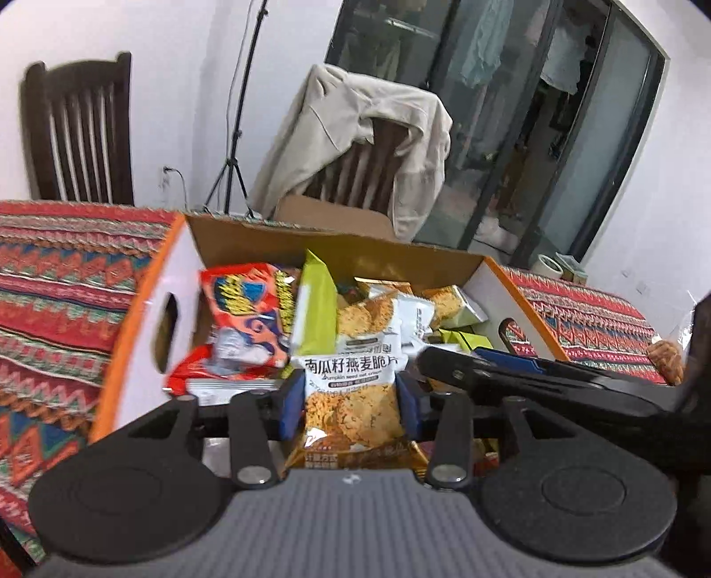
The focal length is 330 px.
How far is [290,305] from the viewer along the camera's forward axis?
0.871 feet

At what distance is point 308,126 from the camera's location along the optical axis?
89.5 centimetres

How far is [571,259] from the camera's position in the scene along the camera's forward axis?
2.139m

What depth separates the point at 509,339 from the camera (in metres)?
0.305

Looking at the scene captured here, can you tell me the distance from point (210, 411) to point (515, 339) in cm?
29.4

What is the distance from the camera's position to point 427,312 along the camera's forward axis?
30.6 centimetres

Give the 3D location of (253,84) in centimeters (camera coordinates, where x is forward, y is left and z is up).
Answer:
(126.9, 46.2, 98.8)

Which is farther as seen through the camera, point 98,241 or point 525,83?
point 525,83

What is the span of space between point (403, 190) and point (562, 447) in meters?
1.072

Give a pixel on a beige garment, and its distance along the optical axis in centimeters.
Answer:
[356, 134], 93.8 centimeters

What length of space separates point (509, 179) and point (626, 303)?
3.036 m

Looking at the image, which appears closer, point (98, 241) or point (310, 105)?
point (98, 241)

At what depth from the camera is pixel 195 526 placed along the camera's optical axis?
41 mm

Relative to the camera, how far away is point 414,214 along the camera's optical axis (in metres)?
1.101

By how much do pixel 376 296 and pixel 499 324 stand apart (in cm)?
13.8

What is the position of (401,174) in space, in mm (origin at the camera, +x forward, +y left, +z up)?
(1023, -158, 397)

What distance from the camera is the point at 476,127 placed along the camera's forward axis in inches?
79.58

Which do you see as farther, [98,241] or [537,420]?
[98,241]
